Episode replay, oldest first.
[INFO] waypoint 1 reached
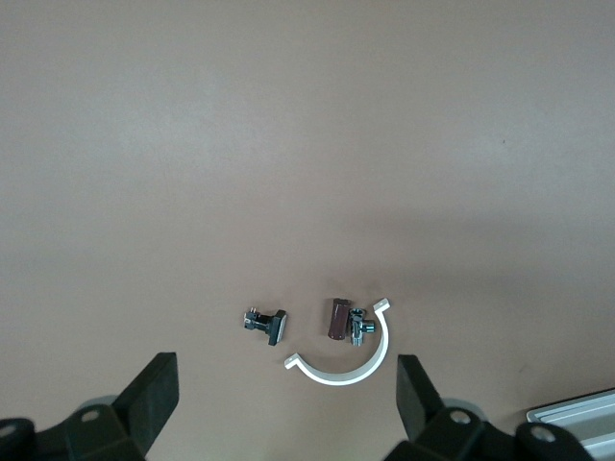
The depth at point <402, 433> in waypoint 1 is 65 cm.
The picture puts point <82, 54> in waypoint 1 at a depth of 54 cm.
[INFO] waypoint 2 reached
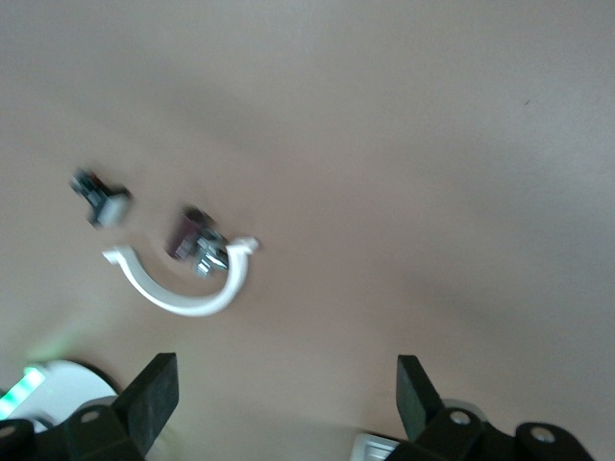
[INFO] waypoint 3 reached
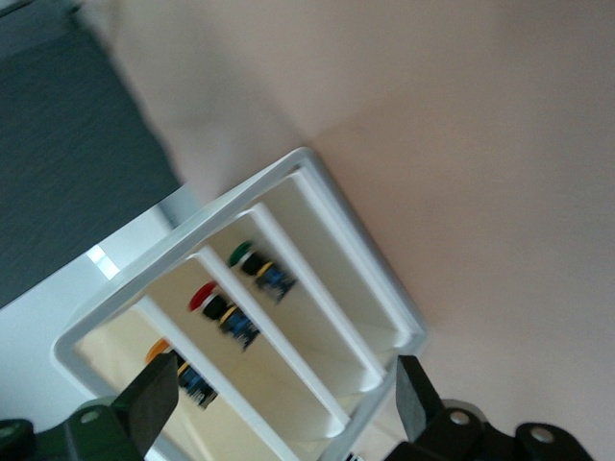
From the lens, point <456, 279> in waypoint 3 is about 37 cm away.
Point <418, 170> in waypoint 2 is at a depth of 37 cm.
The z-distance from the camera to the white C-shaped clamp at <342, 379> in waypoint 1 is 62 cm.
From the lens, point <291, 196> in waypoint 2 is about 41 cm away.
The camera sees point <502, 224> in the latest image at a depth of 29 cm.
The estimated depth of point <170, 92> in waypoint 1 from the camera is 55 cm.
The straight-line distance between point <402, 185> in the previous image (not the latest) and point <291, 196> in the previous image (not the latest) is 12 cm.
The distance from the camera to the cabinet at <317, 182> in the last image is 40 cm.
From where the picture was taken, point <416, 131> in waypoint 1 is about 56 cm away.
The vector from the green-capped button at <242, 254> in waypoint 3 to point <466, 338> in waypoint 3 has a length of 28 cm.
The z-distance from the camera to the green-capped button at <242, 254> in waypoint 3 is 44 cm.
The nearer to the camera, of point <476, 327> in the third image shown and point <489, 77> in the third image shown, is point <489, 77> in the third image shown.
